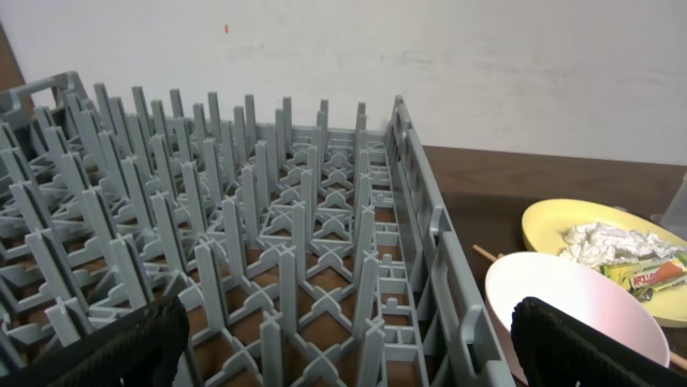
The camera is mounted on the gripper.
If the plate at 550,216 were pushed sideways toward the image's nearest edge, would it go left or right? right
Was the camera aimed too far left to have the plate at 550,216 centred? yes
